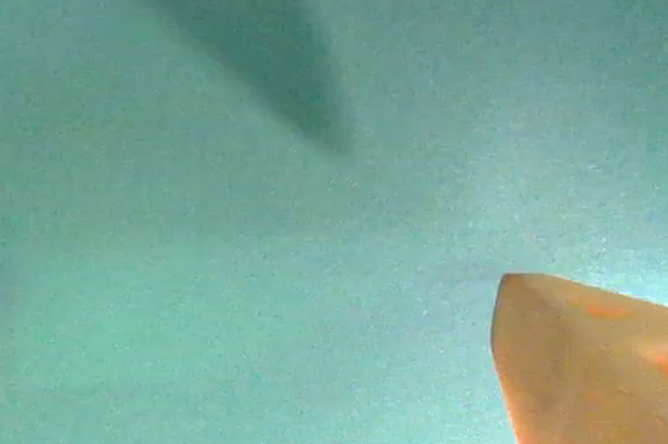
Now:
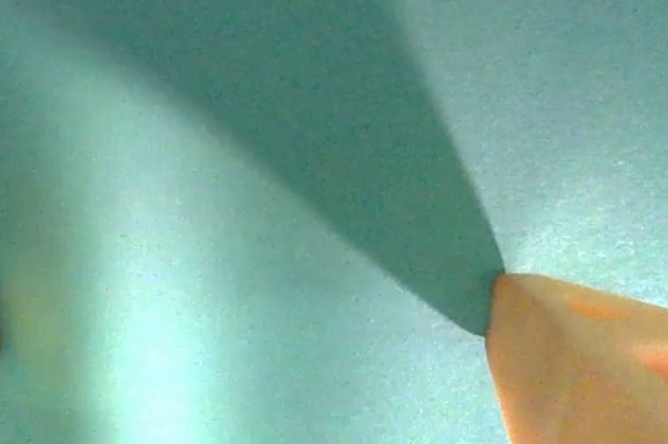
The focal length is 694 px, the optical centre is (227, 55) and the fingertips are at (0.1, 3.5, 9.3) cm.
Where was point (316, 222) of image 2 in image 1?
[316, 216]
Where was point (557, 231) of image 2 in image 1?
[536, 228]
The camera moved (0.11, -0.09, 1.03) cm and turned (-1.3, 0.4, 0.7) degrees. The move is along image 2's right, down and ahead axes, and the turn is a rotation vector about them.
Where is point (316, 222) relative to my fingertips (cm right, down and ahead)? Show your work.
In image 1: (316, 216)
Lens distortion: small
Without the rotation = (316, 216) rotated by (1.3, -0.4, -0.7) degrees = (313, 198)
Disparity in y = 198 - 222 = -24 px
Pixels from centre = 198 - 55 = 143 px
Depth = (focal length * move down - pixels from centre * move ahead) / disparity = (694 * (-0.09) - 143 * 1.03) / (-24) = (-62.46 - 147.29) / (-24) = -209.75 / (-24) = 8.7 cm
Right of the camera = (x - centre x) * depth / focal length = (316 - 227) * 8.7 / 694 = 1.1 cm
Down from the camera = (y - centre y) * depth / focal length = (222 - 55) * 8.7 / 694 = 2.1 cm
Offset = (right, down, depth) - fingertips = (1.1, 2.1, 8.7) - (0.1, 3.5, 9.3) = (1.0, -1.4, -0.6) cm
Between the fingers? maybe
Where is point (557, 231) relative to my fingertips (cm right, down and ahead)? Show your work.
In image 1: (536, 228)
Lens distortion: small
Without the rotation = (536, 228) rotated by (1.3, -0.4, -0.7) degrees = (531, 207)
Disparity in x = 531 - 557 = -26 px
Pixels from centre = 531 - 227 = 304 px
Depth = (focal length * move right - pixels from centre * move ahead) / disparity = (694 * 0.11 - 304 * 1.03) / (-26) = (76.34 - 313.12) / (-26) = -236.78 / (-26) = 9.1 cm
Right of the camera = (x - centre x) * depth / focal length = (557 - 227) * 9.1 / 694 = 4.3 cm
Down from the camera = (y - centre y) * depth / focal length = (231 - 55) * 9.1 / 694 = 2.3 cm
Offset = (right, down, depth) - fingertips = (4.3, 2.3, 9.1) - (0.1, 3.5, 9.3) = (4.2, -1.2, -0.2) cm
Between the fingers? maybe
